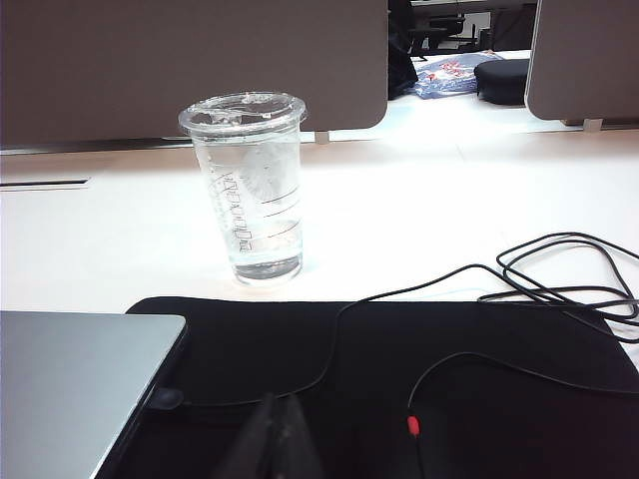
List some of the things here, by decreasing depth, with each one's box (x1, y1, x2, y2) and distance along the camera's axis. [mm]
- clear plastic bag: [408, 51, 502, 99], 932 mm
- black cable: [184, 232, 639, 408], 348 mm
- clear plastic cup: [179, 92, 306, 284], 317 mm
- silver laptop: [0, 311, 185, 479], 268 mm
- black desk mat: [117, 297, 639, 479], 252 mm

